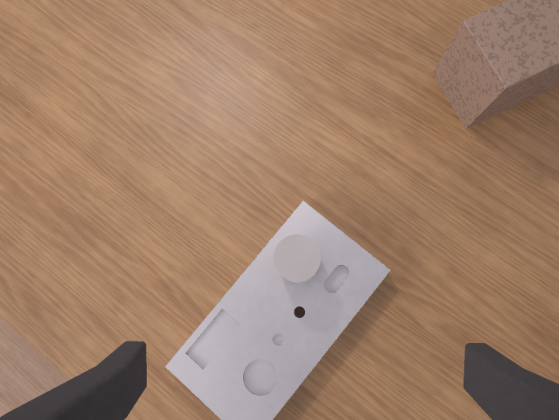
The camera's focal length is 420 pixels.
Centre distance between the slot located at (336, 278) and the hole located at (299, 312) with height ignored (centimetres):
4.4
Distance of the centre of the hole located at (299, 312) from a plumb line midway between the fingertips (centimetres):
0.9
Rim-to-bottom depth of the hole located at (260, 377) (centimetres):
0.5
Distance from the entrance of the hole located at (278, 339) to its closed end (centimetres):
0.3
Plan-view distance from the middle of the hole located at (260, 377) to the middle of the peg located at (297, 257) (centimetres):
10.4
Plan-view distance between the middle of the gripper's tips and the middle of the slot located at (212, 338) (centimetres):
8.4
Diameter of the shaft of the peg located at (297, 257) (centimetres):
3.8
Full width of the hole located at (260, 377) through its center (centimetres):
3.0
